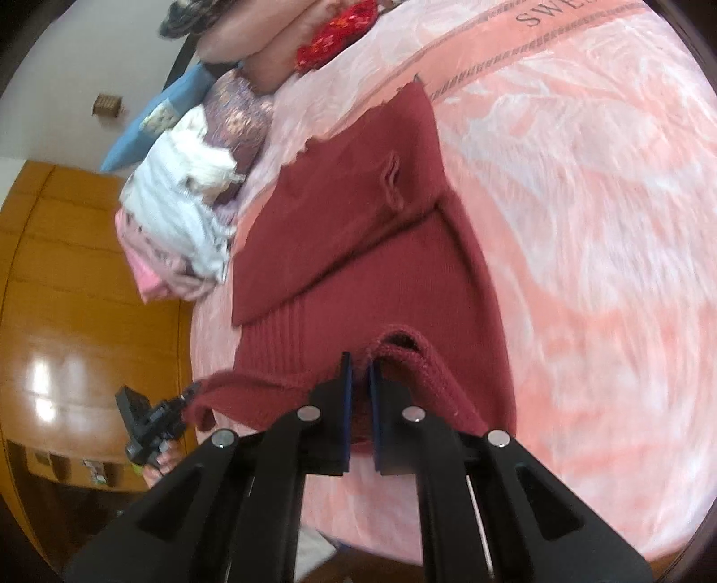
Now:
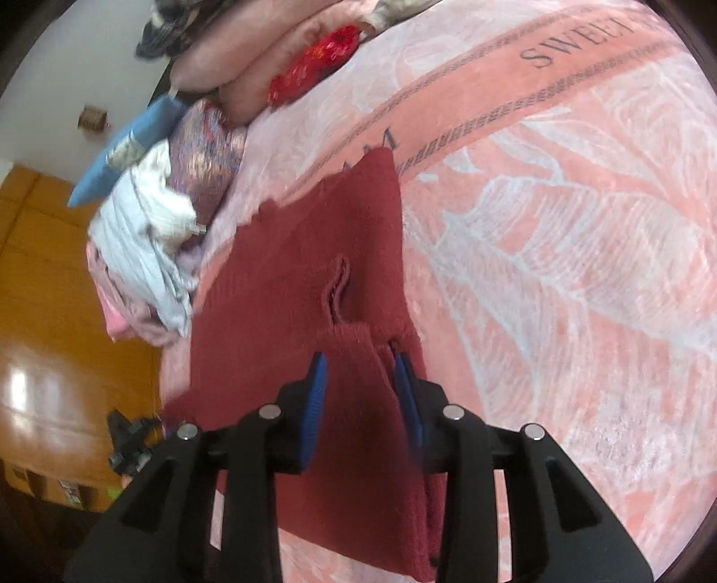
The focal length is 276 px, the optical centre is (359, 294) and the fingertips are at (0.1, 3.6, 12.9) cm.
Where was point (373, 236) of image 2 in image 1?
[418, 134]
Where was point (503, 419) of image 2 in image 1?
[532, 243]
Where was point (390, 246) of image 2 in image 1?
[432, 139]
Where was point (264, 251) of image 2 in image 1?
[312, 175]
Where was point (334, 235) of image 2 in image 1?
[382, 142]
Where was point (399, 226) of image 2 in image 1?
[435, 130]
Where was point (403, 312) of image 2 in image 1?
[445, 181]
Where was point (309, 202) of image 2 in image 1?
[357, 129]
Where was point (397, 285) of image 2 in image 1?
[439, 165]
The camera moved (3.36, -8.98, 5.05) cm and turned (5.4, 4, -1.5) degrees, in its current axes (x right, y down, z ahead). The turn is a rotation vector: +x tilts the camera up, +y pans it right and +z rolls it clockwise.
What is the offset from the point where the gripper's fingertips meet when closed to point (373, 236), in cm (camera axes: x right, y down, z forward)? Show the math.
In image 1: (418, 134)
Lens distortion: too large to triangulate
Estimated depth ≈ 20.3 cm
Right of the camera ≈ 1.1 cm
Down from the camera ≈ -4.4 cm
Offset = (right, down, depth) - fingertips = (1.1, -4.4, 20.3) - (0.1, 3.6, 12.9) = (1.0, -8.0, 7.4) cm
Between the fingers? no
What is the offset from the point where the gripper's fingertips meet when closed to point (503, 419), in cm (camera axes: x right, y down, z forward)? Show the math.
In image 1: (532, 243)
Lens distortion: too large to triangulate
Estimated depth ≈ 13.2 cm
Right of the camera ≈ 8.3 cm
Down from the camera ≈ 7.2 cm
Offset = (right, down, depth) - fingertips = (8.3, 7.2, 13.2) - (0.1, 3.6, 12.9) = (8.2, 3.6, 0.3) cm
Between the fingers? no
